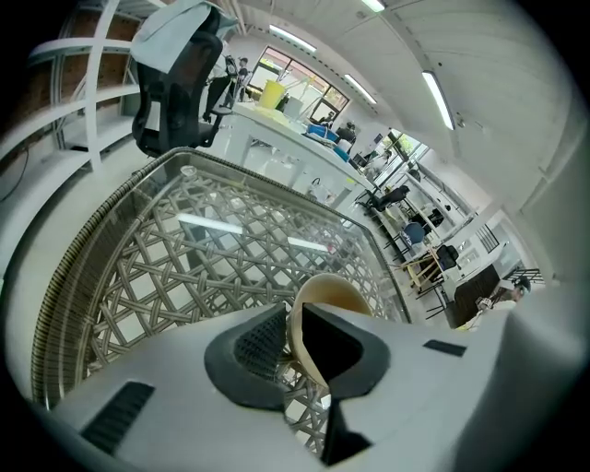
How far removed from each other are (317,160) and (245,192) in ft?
1.01

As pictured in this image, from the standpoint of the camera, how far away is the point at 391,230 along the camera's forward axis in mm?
2858

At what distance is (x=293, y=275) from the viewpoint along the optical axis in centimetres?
20.5

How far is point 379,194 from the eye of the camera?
3.05 m

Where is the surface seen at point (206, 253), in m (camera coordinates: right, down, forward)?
(-0.110, 0.023, 0.154)

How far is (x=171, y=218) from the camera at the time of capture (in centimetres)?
15.1

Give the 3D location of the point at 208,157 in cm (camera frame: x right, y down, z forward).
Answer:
(-19.1, -17.2, 25.3)

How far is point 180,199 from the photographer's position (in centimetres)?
17.3

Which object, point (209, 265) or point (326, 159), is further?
point (326, 159)

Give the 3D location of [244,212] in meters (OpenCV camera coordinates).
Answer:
(-0.088, -0.039, 0.231)

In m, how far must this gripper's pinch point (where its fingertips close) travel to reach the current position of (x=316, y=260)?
0.15

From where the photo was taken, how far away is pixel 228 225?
0.20 m

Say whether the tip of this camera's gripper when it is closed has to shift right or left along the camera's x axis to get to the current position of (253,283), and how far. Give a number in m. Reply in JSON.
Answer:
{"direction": "left", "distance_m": 0.060}

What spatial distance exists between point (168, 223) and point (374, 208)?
12.054ft

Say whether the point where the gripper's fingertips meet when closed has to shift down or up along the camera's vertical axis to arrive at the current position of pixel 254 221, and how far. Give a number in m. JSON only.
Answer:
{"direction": "up", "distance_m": 0.076}

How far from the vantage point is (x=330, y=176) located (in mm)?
501

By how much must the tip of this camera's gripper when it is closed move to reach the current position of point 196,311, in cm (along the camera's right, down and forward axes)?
(-10.7, 2.3, 0.2)

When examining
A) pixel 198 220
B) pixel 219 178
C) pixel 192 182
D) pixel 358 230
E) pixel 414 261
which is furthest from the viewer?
pixel 414 261

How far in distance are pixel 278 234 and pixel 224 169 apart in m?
0.19

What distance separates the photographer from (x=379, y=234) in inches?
109.72

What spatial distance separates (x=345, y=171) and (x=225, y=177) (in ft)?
1.40

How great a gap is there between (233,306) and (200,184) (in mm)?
210

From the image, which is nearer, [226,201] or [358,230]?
[226,201]

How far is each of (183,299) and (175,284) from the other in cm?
1.8

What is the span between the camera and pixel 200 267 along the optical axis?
0.14 m

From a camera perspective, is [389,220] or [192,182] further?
[389,220]

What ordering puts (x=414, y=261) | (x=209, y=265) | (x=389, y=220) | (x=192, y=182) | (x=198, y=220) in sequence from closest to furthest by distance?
(x=209, y=265) < (x=198, y=220) < (x=192, y=182) < (x=414, y=261) < (x=389, y=220)
